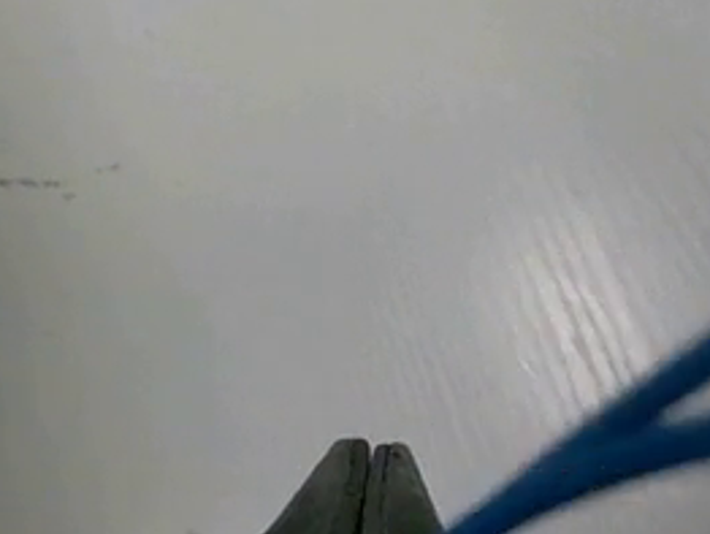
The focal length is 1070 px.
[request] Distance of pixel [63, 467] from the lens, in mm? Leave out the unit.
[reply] 271
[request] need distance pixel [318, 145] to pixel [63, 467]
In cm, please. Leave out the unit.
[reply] 10.8
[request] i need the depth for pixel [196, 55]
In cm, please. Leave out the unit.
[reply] 32.3
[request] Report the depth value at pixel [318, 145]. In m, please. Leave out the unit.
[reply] 0.293
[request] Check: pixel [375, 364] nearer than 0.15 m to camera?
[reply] No.
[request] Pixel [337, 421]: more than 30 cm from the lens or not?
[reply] No.
